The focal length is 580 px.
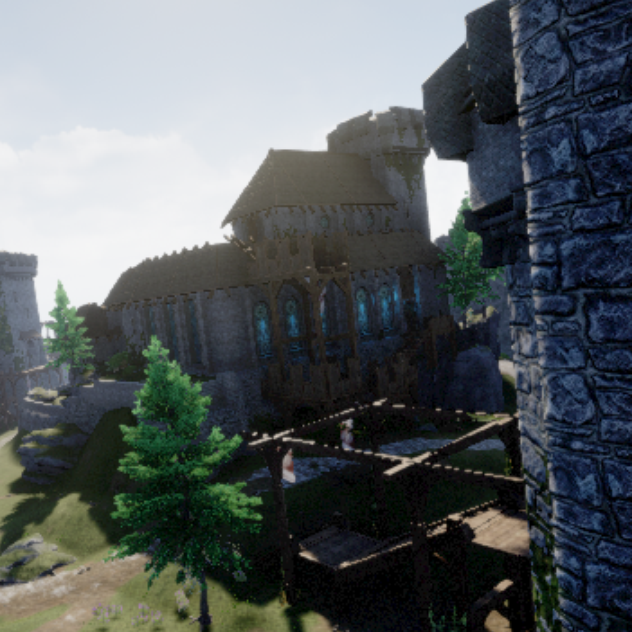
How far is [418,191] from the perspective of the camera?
60988 millimetres

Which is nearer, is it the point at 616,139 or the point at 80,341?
the point at 616,139

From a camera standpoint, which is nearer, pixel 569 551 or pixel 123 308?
pixel 569 551

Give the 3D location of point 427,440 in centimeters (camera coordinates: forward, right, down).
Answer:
(4043, 714, 849)

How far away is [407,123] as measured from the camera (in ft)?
192

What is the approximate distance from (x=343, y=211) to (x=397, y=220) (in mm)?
7861

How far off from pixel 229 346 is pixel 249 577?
17.9 metres

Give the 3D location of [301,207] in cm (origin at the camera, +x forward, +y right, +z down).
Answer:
(4855, -159, -879)

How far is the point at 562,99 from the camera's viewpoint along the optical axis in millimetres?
6684

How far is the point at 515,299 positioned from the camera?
1342 centimetres

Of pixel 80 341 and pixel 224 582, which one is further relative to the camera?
pixel 80 341

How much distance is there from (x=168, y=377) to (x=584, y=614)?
1589 centimetres

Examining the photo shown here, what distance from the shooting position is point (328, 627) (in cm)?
2034

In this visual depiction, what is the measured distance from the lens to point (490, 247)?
1404 cm

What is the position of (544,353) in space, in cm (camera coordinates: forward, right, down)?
(724, 255, 46)

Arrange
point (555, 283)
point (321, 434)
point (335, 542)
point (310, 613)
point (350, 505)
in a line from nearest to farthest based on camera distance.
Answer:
1. point (555, 283)
2. point (310, 613)
3. point (335, 542)
4. point (350, 505)
5. point (321, 434)

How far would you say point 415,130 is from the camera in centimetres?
5990

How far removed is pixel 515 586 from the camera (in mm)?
20249

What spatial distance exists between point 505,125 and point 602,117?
533cm

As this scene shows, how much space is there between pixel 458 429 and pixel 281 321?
56.2ft

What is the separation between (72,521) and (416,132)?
4747cm

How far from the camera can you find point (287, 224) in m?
47.9

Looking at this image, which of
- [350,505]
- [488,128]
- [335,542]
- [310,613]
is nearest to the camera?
[488,128]
